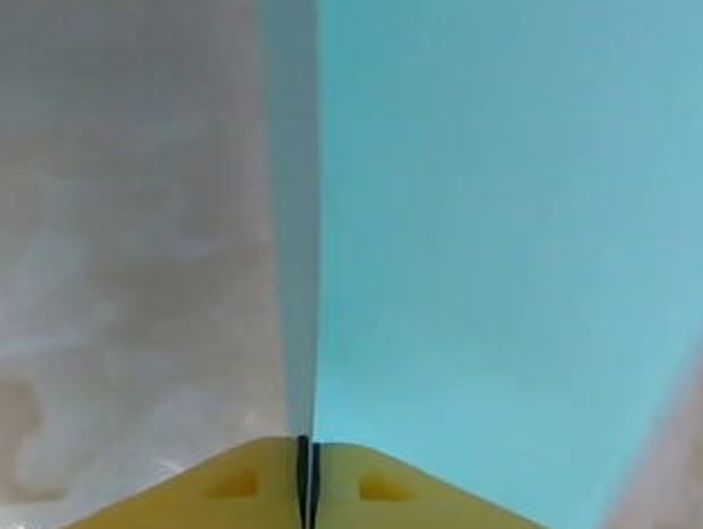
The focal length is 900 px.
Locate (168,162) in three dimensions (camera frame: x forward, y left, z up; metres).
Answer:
(0.166, 0.034, 0.019)

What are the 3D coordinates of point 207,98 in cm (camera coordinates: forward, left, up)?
(16.8, 2.8, 3.2)

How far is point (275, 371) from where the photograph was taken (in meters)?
0.192

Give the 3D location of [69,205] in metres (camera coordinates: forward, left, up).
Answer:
(0.155, 0.050, 0.010)

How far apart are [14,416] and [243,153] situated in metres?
0.064

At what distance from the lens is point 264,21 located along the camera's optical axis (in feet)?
0.560

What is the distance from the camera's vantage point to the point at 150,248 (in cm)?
16.7

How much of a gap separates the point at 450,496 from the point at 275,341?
11.2 centimetres

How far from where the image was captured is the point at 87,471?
0.553 feet

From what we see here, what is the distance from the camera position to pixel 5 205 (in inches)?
5.82

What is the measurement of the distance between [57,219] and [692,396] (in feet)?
0.750

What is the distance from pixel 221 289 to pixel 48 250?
3.7 centimetres

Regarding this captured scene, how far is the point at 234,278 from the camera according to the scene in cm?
18.1

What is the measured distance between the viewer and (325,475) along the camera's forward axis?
3.33 inches

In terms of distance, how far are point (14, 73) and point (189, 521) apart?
96 mm

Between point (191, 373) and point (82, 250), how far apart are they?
3.5cm

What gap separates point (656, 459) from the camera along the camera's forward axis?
299 mm

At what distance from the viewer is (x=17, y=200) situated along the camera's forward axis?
0.149 meters
